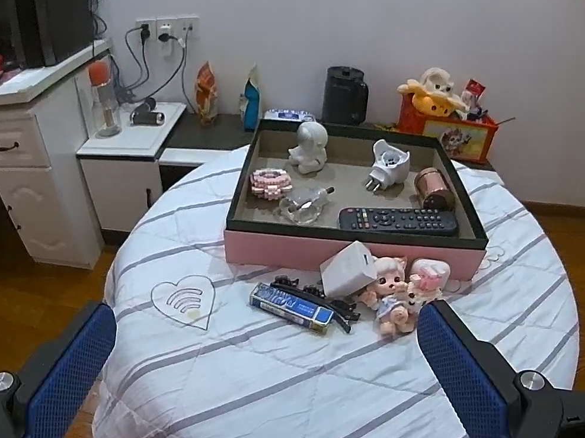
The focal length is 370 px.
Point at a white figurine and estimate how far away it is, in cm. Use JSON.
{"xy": [309, 157], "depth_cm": 51.2}
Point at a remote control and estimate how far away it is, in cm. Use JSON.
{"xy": [355, 218], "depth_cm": 43.1}
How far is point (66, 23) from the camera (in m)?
1.00
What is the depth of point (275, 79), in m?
1.33
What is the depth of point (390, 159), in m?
0.51
